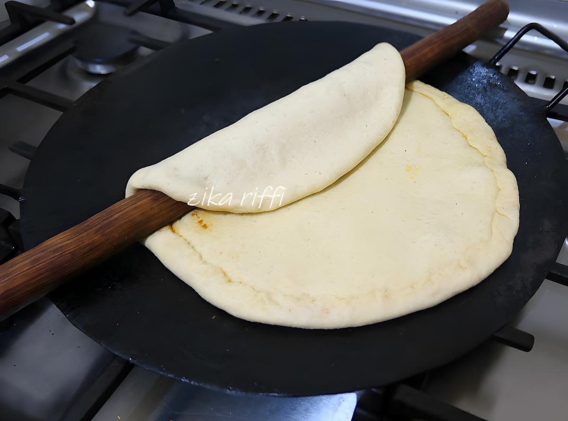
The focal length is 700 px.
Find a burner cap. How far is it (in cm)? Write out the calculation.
Location: (104, 48)
Edge pixels: (73, 51), (138, 45)
Size in the image = √((138 - 73)² + (51 - 45)²) = 65 px
Actual size ≈ 7.0 cm
Distance = focal length × actual size / size in the image = 700 × 7.0 / 65 = 75.4 cm
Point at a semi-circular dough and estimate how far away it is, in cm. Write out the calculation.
Location: (364, 229)
Edge pixels: (196, 289), (511, 175)
Size in the image = √((511 - 196)² + (289 - 175)²) = 335 px
Actual size ≈ 25.5 cm
Distance = focal length × actual size / size in the image = 700 × 25.5 / 335 = 53.3 cm
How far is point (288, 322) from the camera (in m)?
0.49
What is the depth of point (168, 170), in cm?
53.3
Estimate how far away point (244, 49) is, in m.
0.70
